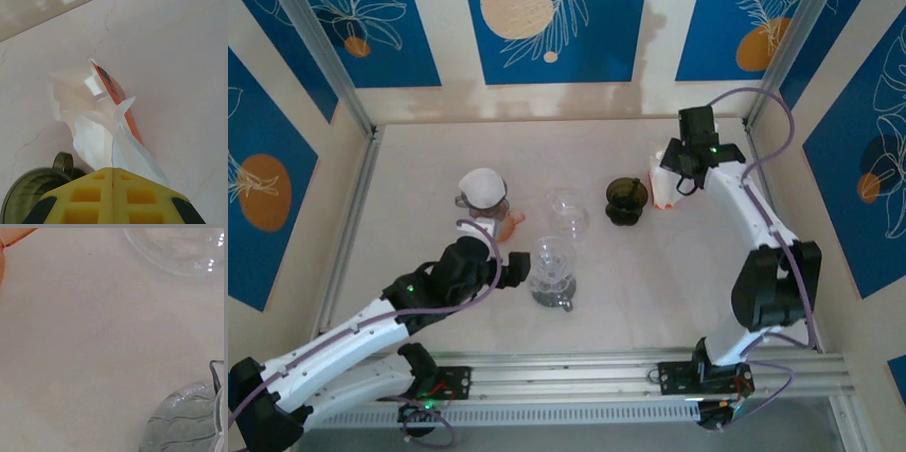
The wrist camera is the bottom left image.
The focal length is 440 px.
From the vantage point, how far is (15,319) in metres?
0.282

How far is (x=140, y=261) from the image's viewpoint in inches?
12.50

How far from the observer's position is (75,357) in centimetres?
28.1

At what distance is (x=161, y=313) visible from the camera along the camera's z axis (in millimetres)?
305

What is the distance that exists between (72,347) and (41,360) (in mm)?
21

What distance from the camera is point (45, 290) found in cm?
29.4

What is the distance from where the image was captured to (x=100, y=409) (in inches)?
10.70

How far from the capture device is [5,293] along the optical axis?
28.7cm

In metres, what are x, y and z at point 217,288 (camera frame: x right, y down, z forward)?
(0.080, -0.039, 0.322)

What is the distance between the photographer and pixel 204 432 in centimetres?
21.3

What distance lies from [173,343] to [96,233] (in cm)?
10.0

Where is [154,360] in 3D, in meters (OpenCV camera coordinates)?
(0.029, 0.014, 0.291)

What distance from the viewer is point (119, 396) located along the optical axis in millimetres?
277

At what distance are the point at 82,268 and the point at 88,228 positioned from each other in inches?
1.38

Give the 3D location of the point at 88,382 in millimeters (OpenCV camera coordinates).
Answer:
(-14, 27, 276)
